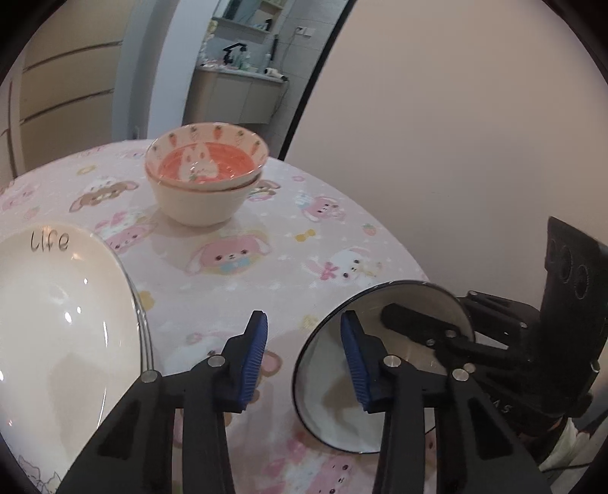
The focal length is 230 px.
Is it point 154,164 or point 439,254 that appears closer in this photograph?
point 154,164

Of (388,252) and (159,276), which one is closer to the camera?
(159,276)

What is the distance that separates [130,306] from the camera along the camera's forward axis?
0.326 ft

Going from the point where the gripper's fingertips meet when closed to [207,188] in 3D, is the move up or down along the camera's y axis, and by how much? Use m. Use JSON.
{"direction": "up", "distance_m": 0.089}

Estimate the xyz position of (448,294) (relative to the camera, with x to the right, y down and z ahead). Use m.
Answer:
(0.084, 0.022, 0.117)

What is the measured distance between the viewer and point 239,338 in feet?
0.309

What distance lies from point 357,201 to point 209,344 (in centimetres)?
47.0

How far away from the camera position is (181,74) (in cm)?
86.6

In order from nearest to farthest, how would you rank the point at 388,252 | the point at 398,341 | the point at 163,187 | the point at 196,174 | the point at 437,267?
the point at 398,341 < the point at 163,187 < the point at 196,174 < the point at 388,252 < the point at 437,267

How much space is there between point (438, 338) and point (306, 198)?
278mm

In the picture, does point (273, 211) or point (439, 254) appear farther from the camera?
point (439, 254)

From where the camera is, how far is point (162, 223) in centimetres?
21.0

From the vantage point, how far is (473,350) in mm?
95

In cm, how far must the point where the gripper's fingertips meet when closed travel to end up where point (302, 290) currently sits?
8.8

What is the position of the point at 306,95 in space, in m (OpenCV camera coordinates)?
(0.020, -1.382, 1.659)

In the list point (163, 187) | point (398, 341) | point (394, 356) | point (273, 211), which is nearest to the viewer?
point (394, 356)

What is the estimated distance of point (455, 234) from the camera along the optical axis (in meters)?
0.424

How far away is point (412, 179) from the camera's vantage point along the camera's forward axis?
0.436m

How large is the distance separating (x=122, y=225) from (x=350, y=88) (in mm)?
501

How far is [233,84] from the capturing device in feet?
3.888

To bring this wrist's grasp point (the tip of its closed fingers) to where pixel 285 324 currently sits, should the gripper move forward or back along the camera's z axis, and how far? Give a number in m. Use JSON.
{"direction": "forward", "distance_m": 0.056}

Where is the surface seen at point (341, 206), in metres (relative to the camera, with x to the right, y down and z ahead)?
(0.062, -0.081, 0.372)

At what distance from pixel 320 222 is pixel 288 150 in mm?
360

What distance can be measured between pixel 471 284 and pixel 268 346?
1.616 feet

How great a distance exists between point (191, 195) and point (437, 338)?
20.4cm

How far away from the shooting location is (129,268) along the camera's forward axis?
0.530 ft

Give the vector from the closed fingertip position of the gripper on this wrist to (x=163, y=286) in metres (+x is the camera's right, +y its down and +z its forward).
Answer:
(-0.115, -0.010, 0.035)
